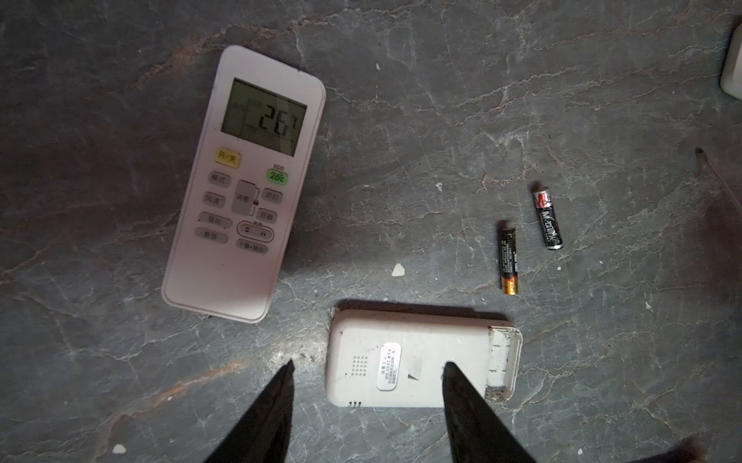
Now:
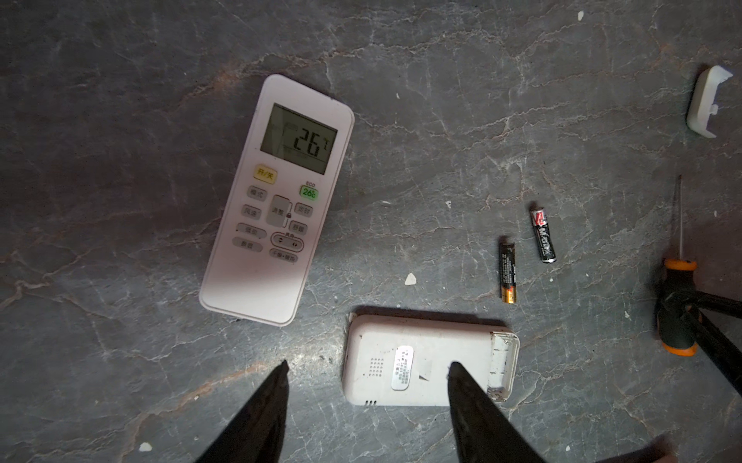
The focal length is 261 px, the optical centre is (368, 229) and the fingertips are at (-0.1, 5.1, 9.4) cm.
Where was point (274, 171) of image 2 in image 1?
[237, 154]
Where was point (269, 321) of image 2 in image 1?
[239, 317]
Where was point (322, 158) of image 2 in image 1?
[291, 138]
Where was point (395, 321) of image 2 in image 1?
[381, 316]
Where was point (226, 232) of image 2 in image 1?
[187, 222]
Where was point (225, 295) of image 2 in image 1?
[191, 290]
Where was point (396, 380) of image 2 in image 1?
[382, 380]
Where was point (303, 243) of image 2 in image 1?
[273, 232]
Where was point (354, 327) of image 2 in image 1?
[335, 323]
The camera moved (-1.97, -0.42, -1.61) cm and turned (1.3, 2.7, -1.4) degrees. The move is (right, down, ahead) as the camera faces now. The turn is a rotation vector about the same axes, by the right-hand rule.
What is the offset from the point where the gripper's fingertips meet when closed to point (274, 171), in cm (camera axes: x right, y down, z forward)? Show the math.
Match in image 1: (237, 154)
Lens distortion: small
With the camera's turn undone = (237, 154) rotated by (-1.3, -2.7, 1.4) degrees = (224, 155)
Disparity in x = 224 − 274 = -50 px
Pixels from centre = 224 − 368 = -144 px
Depth = (focal length × move right − pixels from centre × move ahead) ÷ disparity = (261 × (-1.97) − (-144) × (-1.61)) ÷ (-50) = (-514.17 − 231.84) ÷ (-50) = -746.01 ÷ (-50) = 14.9 cm
Right of the camera ≈ -5.4 cm
Down from the camera ≈ -3.1 cm
Offset = (right, down, depth) − fingertips = (-5.4, -3.1, 14.9) − (-0.1, 5.1, 9.4) = (-5.3, -8.2, 5.5) cm
Between the fingers? no
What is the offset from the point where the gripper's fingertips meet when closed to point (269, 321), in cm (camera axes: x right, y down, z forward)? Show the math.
Match in image 1: (239, 317)
Lens distortion: small
With the camera's turn undone = (239, 317) rotated by (-1.3, -2.7, 1.4) degrees = (220, 323)
Disparity in x = 220 − 269 = -49 px
Pixels from centre = 220 − 368 = -148 px
Depth = (focal length × move right − pixels from centre × move ahead) ÷ disparity = (261 × (-1.97) − (-148) × (-1.61)) ÷ (-49) = (-514.17 − 238.28) ÷ (-49) = -752.45 ÷ (-49) = 15.4 cm
Right of the camera ≈ -5.8 cm
Down from the camera ≈ 5.0 cm
Offset = (right, down, depth) − fingertips = (-5.8, 5.0, 15.4) − (-0.1, 5.1, 9.4) = (-5.7, -0.1, 6.0) cm
Between the fingers? no
